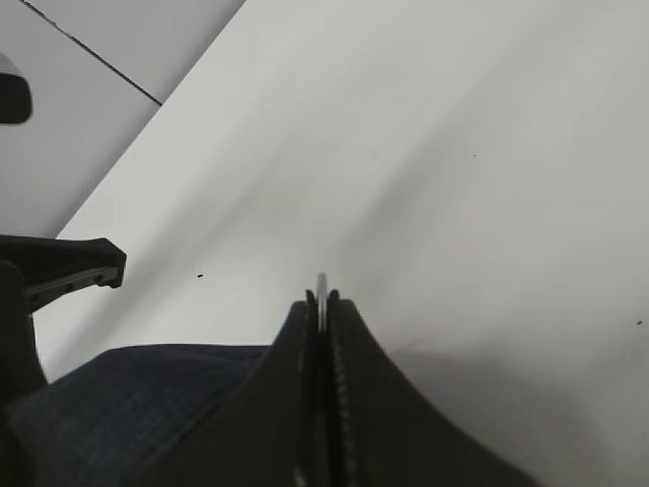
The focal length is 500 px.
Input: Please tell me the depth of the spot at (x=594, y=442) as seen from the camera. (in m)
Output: 0.23 meters
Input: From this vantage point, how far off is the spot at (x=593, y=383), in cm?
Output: 24 centimeters
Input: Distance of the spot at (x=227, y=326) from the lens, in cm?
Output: 42 centimeters
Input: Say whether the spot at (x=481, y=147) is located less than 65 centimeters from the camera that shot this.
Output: Yes
